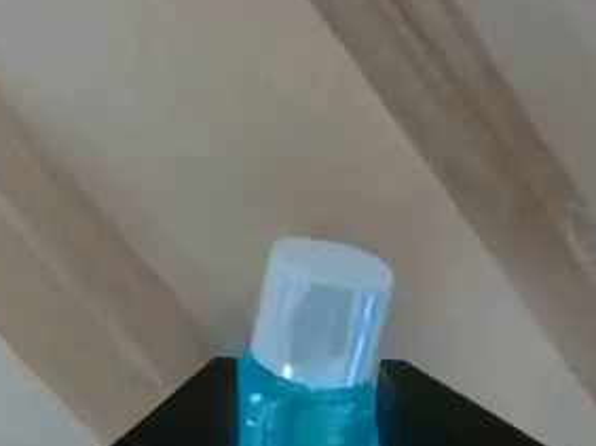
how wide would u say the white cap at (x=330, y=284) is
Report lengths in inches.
0.9 in
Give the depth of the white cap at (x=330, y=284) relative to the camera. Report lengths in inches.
4.9 in
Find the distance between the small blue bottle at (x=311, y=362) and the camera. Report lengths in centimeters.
12.7 cm
